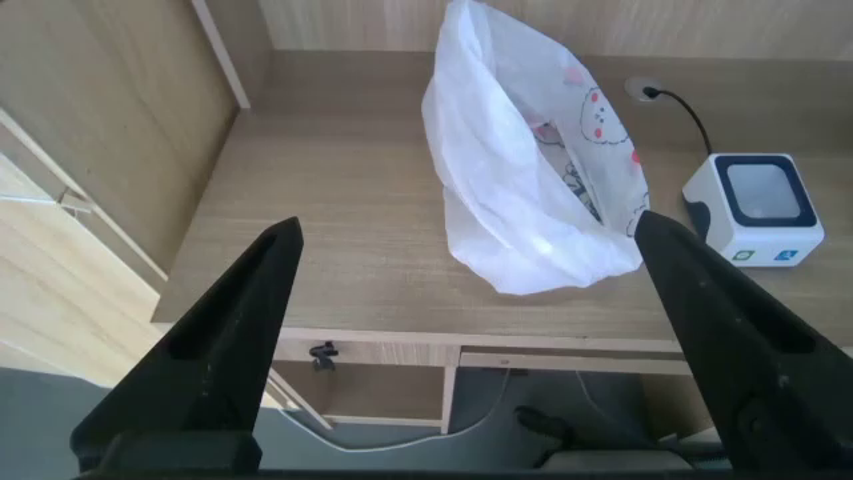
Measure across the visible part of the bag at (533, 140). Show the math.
Physical size ~ 22.3 cm
Opposite edges: (434, 160), (620, 123)
Size in pixels = sqrt((620 - 434)**2 + (160 - 123)**2) = 190 px
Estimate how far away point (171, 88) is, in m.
0.50
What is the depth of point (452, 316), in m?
0.45
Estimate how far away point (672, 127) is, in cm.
59.9
